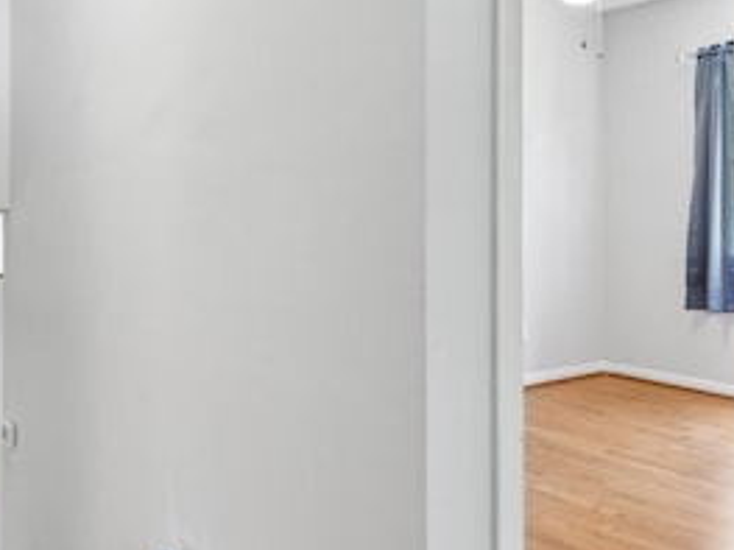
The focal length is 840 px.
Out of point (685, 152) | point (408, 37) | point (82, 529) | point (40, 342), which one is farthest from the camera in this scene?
point (685, 152)

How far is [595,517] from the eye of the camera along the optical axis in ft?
10.4

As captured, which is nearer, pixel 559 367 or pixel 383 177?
pixel 383 177

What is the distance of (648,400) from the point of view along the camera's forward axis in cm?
522

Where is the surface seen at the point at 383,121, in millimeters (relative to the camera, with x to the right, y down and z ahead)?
(27, -214, 1157)

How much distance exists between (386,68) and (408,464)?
0.54 m

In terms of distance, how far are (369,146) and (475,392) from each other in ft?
1.23

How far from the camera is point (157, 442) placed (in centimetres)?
205

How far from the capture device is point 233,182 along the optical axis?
63.8 inches

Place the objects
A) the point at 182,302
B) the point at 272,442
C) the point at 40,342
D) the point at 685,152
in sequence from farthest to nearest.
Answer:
the point at 685,152 > the point at 40,342 > the point at 182,302 > the point at 272,442

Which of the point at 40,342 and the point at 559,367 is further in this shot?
the point at 559,367

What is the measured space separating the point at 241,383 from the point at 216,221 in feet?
1.05

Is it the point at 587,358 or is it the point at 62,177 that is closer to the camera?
the point at 62,177

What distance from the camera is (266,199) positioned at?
4.89 ft

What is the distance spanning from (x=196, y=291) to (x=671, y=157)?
15.0ft

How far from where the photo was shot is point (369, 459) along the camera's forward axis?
122 cm

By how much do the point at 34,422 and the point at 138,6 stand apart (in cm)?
175

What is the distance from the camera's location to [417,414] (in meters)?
1.12

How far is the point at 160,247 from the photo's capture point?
1992 millimetres

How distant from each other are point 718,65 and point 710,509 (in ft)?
10.1

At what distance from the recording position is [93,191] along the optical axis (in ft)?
8.15

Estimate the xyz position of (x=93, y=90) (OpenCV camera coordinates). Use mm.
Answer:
(-743, -520, 2447)

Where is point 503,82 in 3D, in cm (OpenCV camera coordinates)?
(19, -27, 114)
